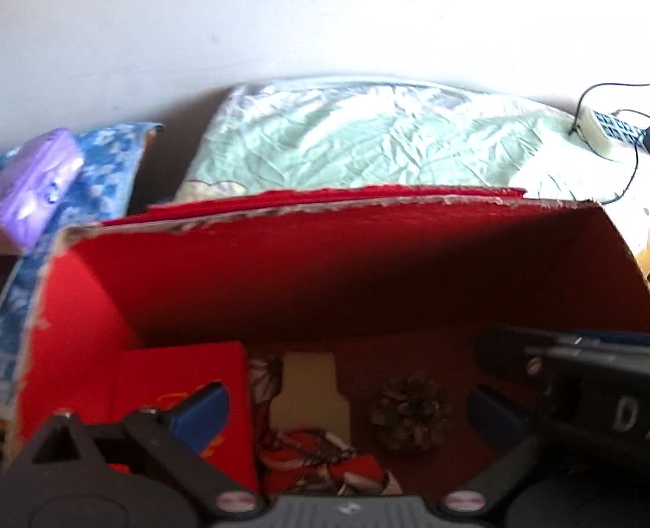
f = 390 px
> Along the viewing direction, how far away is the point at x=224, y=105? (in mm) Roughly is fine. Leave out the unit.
484
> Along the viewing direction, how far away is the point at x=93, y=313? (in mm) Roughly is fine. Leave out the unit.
189
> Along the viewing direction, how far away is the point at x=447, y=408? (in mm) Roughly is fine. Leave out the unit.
212
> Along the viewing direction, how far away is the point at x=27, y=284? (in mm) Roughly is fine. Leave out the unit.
320
